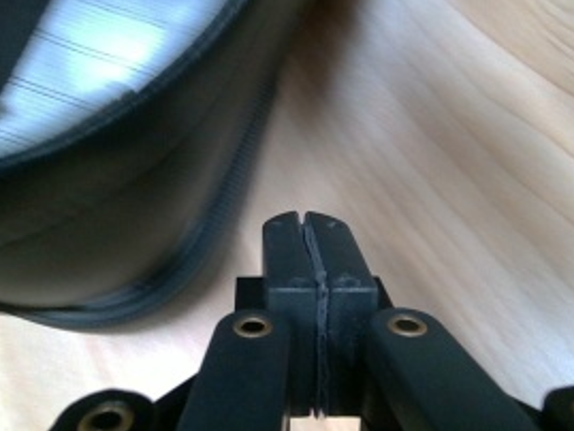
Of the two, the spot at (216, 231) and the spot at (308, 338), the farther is the spot at (216, 231).
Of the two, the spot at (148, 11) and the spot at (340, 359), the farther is the spot at (148, 11).
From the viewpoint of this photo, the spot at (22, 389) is 14.1 centimeters away.
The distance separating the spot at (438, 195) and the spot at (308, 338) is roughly 8.4 centimeters.
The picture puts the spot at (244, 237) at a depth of 14.6 centimeters.
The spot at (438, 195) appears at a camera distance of 14.5 centimeters.
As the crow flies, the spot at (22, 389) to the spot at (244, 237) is 8.5 centimeters.
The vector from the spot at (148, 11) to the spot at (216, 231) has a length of 8.3 centimeters.
